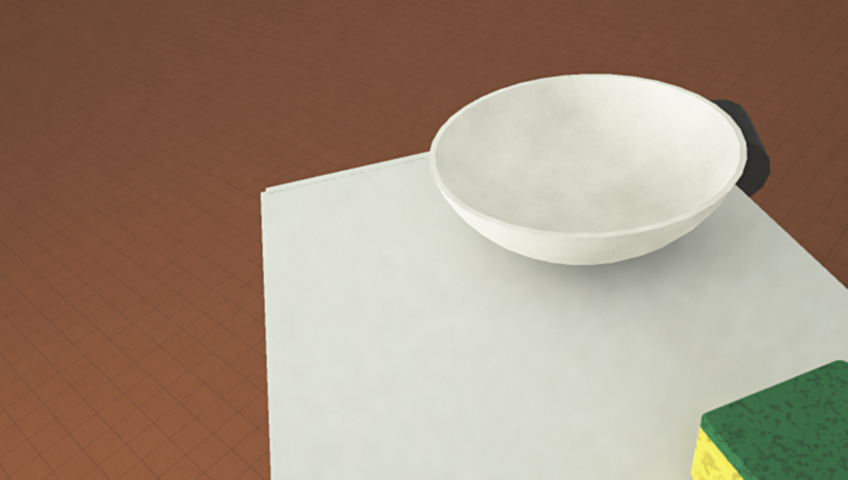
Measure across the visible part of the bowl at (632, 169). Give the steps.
Physical size: about 14.6 cm
Endpoints: (430, 169), (742, 169)
Size in the image = 742 - 430 = 312 px
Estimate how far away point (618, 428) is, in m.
0.271
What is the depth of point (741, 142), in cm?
33.1
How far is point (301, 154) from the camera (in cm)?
172.9
